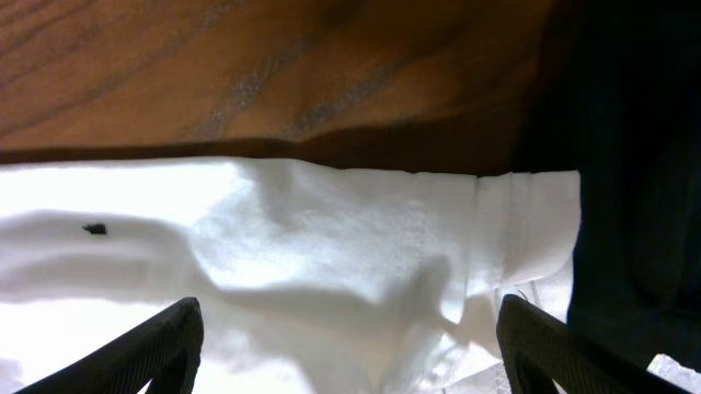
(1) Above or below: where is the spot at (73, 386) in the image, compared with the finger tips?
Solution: below
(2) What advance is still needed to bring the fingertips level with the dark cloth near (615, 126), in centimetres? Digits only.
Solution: 4.3
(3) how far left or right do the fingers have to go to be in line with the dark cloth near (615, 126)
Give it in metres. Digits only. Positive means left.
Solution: -0.088
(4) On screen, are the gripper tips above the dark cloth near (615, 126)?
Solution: no
